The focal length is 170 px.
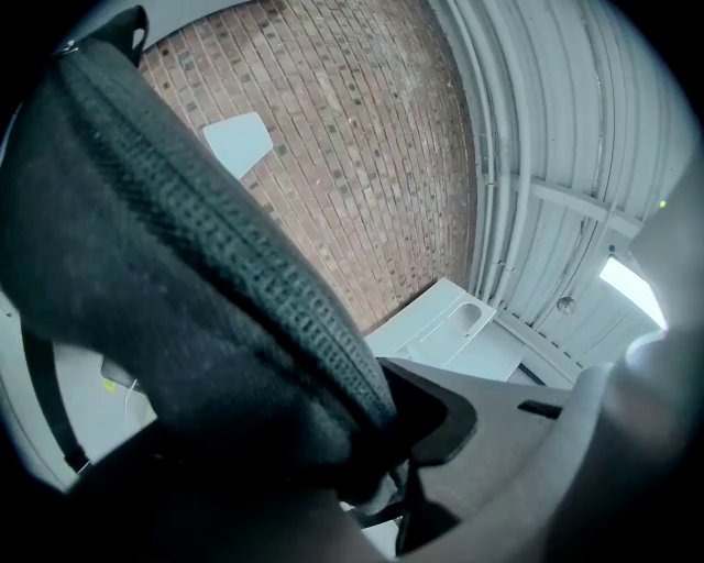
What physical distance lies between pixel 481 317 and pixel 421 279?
1.870 ft

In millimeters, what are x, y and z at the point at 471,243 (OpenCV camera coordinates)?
(1263, -389, 1539)

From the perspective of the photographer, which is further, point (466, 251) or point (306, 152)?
point (466, 251)

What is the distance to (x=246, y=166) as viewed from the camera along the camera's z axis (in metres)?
0.436

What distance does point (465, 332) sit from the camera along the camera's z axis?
1.017 meters

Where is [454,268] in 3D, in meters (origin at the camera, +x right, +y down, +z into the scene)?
(1.075, -0.116, 1.596)

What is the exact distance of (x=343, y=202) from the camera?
0.785m

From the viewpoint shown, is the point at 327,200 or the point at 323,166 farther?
the point at 327,200

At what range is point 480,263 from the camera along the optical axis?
5.398 feet

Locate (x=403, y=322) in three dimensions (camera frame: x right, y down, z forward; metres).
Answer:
(0.400, 0.344, 1.276)

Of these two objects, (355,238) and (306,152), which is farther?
(355,238)

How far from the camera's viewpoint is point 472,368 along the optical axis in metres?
1.705

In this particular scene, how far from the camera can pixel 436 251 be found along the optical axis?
1.301m

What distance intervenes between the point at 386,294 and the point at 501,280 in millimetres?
1347

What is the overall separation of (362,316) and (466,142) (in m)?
1.599

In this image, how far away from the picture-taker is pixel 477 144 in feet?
3.075

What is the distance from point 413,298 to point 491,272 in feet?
3.240

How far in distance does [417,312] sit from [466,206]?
1039 millimetres

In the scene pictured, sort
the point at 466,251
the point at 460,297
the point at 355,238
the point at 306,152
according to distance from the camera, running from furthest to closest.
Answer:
the point at 466,251
the point at 460,297
the point at 355,238
the point at 306,152

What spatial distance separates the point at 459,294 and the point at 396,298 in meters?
0.535

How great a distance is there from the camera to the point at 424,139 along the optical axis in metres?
0.771

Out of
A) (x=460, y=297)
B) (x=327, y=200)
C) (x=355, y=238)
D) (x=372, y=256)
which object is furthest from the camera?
(x=460, y=297)

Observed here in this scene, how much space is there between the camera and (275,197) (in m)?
0.636
